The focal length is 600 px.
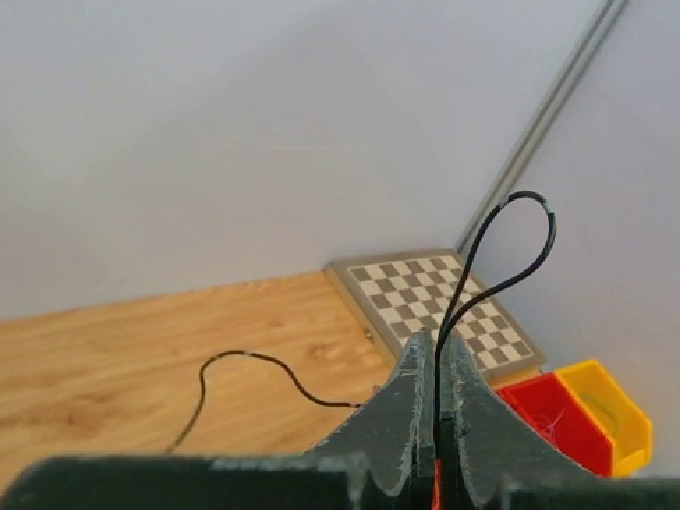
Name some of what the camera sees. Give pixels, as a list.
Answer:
- thin dark cable (546, 232)

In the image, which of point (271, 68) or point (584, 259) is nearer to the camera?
point (271, 68)

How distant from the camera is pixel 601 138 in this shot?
946 mm

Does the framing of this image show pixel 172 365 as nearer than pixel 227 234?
Yes

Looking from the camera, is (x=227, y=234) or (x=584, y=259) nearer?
(x=227, y=234)

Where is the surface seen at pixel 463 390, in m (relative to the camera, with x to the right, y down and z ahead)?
(0.021, 0.023, 0.101)

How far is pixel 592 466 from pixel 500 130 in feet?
1.827

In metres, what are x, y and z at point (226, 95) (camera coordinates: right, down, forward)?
(-0.119, -0.173, 0.689)

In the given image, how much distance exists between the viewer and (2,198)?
2.120 feet

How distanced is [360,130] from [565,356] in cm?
55.7

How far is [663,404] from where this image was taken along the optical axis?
897 mm

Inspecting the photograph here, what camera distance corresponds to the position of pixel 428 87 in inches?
33.07

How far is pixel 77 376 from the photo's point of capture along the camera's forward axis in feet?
2.366

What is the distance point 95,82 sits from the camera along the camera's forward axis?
2.004 ft

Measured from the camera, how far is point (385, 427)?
0.088 meters

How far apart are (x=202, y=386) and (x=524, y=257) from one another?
62.4cm

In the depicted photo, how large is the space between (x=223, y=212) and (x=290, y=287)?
7.57 inches

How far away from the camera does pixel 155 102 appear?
0.654m
